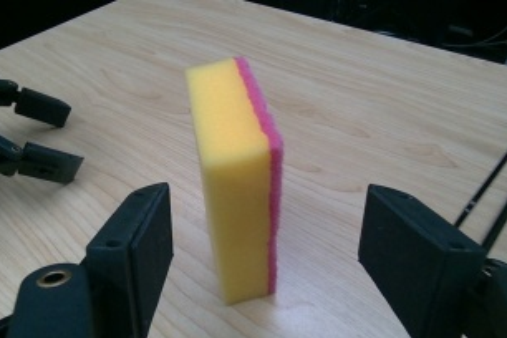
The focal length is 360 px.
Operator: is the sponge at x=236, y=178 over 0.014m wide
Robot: Yes
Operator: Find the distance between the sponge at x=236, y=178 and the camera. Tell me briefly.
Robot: The estimated depth of the sponge at x=236, y=178 from the camera is 13.0cm.
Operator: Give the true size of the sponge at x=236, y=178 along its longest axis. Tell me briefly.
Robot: Along its longest axis, the sponge at x=236, y=178 measures 12.2cm.
